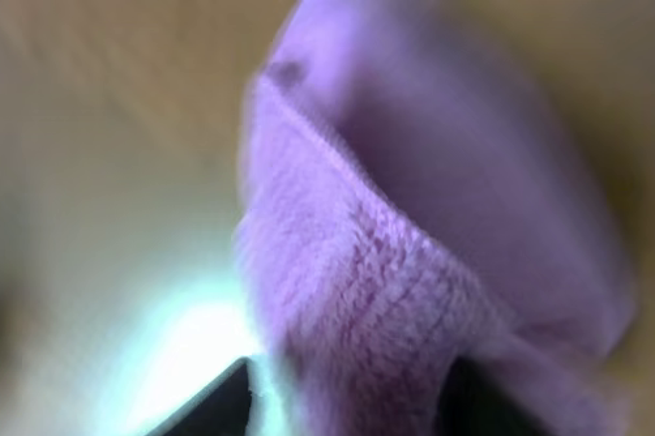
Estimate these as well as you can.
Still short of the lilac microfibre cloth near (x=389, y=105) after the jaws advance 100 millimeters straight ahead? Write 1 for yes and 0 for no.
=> 1
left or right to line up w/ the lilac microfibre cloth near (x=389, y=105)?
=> Right, no doubt.
